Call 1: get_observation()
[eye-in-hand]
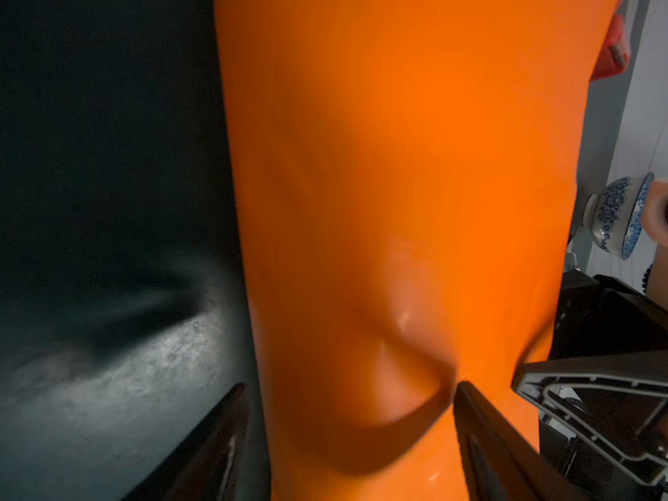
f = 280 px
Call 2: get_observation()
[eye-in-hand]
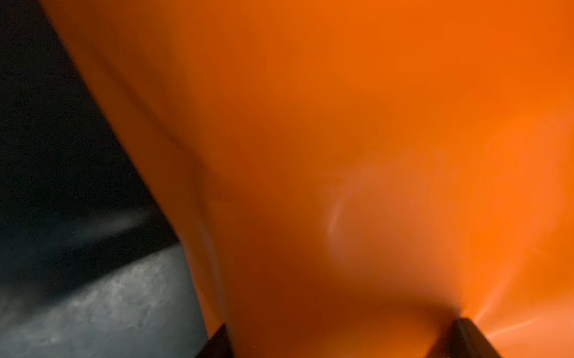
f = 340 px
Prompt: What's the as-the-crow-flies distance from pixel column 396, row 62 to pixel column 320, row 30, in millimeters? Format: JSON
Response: {"result_mm": 14}

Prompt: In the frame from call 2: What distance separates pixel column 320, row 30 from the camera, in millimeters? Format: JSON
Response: {"result_mm": 50}

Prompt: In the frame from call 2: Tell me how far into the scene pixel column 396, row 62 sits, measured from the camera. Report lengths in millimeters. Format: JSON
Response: {"result_mm": 54}

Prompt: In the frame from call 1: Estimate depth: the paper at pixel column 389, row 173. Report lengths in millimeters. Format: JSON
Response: {"result_mm": 59}

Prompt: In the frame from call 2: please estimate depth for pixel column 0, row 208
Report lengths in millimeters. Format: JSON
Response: {"result_mm": 99}

